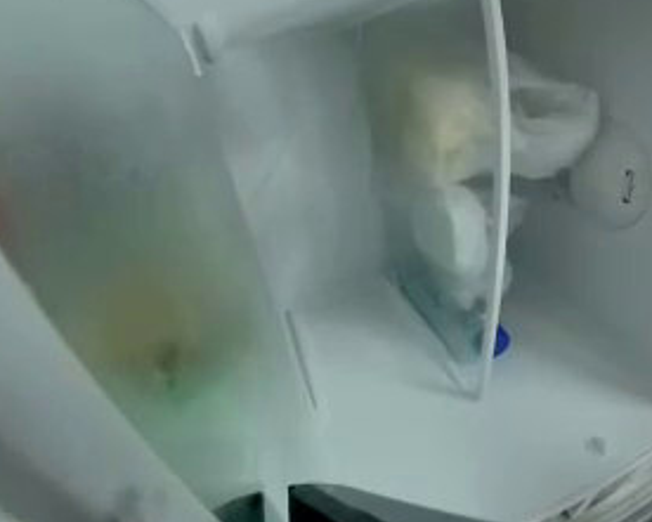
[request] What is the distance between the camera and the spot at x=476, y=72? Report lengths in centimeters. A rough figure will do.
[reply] 35 centimeters.
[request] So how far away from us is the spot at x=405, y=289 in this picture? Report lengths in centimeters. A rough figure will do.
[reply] 57 centimeters.
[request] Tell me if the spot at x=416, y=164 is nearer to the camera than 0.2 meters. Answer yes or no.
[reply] No.
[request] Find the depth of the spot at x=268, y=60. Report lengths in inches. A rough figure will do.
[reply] 17 inches.
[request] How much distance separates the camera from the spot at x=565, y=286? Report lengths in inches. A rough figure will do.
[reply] 19 inches.
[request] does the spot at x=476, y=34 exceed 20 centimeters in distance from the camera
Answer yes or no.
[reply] Yes.
